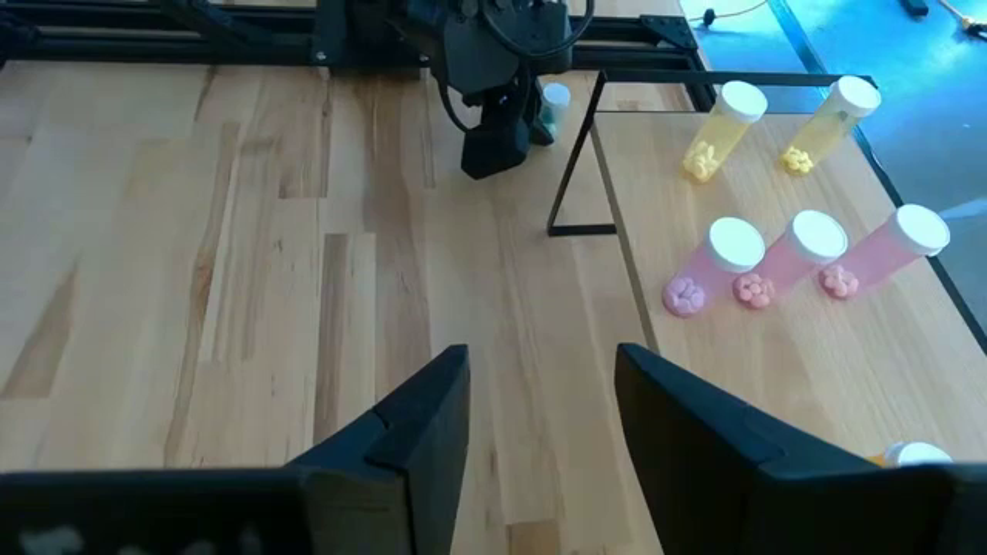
What vertical direction in the picture is the ribbed matt white plastic cap located at (x=818, y=236) from the yellow bottle located at (x=852, y=102), up or down?
Answer: down
Looking across the image horizontally, which side of the gripper fingers is the yellow bottle located at (x=852, y=102) on?
Answer: right
From the camera's view, does the gripper sit left or right of the ribbed matt white plastic cap located at (x=818, y=236)?
Answer: left
